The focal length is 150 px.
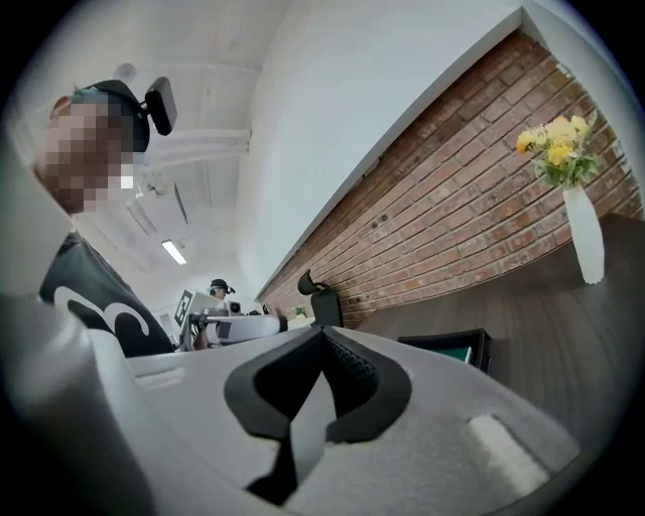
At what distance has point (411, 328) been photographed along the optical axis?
1.594ft

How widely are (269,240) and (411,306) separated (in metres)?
1.40

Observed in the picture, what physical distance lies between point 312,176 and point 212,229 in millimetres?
3122

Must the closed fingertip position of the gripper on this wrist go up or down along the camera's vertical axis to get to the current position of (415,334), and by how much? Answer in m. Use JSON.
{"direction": "down", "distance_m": 0.215}

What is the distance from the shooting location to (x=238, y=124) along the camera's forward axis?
1.30 metres

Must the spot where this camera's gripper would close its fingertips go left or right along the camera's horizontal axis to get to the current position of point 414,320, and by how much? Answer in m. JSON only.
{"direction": "right", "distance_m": 0.355}

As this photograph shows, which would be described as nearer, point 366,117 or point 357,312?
point 366,117

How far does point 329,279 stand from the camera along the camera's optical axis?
1.16 metres

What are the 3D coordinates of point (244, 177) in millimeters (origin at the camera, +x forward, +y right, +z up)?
(1756, -1067, 1015)

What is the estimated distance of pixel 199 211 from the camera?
222.3cm

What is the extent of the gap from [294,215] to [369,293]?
722 mm

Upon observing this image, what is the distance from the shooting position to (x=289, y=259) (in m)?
1.58

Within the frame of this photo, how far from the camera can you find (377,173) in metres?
0.64

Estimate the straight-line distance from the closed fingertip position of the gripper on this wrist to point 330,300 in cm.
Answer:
87.4

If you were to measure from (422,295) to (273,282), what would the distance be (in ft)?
6.76

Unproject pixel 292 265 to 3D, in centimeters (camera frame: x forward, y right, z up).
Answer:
(156.7, -33.9, -11.4)

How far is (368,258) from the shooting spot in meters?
0.83

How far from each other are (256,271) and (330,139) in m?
2.32

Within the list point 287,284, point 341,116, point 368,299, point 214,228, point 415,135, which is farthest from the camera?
point 214,228

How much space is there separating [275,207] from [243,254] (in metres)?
2.28

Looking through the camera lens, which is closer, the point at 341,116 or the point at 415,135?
the point at 415,135

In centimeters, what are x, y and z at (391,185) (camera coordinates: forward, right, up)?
(61.3, 29.3, 30.5)

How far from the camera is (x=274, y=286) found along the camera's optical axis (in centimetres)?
229.4

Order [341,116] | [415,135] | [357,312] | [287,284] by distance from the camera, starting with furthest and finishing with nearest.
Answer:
[287,284], [357,312], [341,116], [415,135]

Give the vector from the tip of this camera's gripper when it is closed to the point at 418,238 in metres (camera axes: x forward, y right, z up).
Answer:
(0.484, 0.405, 0.123)

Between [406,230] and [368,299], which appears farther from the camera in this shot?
[368,299]

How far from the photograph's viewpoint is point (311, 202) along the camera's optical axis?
86.2cm
